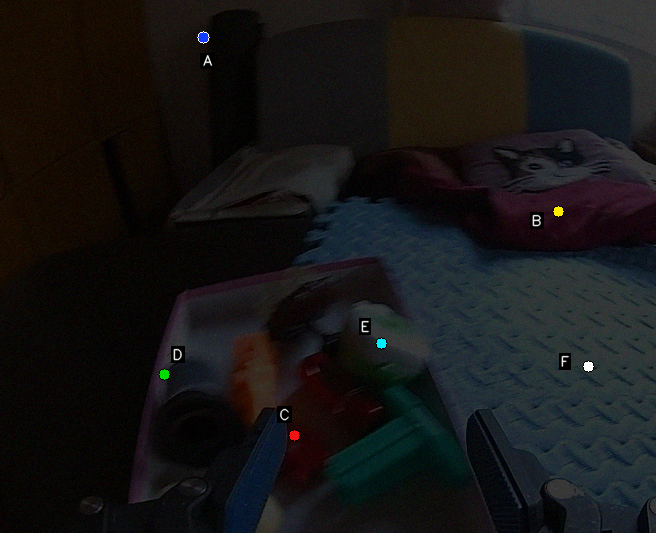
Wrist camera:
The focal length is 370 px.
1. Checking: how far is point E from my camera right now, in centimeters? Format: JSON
{"answer_cm": 20.6}
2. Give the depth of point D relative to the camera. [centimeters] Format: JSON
{"answer_cm": 24.2}
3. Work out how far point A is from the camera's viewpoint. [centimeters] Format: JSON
{"answer_cm": 111.5}
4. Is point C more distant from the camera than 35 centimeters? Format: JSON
{"answer": false}
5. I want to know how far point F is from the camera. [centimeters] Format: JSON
{"answer_cm": 22.4}
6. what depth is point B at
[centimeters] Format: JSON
{"answer_cm": 37.6}
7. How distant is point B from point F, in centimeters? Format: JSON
{"answer_cm": 22.4}
